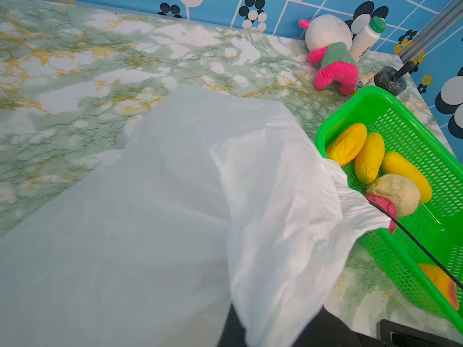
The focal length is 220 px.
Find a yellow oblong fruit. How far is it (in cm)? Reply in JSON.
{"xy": [368, 160], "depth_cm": 42.2}
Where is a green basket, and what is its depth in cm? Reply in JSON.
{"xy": [460, 226], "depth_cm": 45.2}
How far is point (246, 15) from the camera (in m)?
0.54
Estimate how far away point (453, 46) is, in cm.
65.0
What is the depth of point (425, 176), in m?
0.47
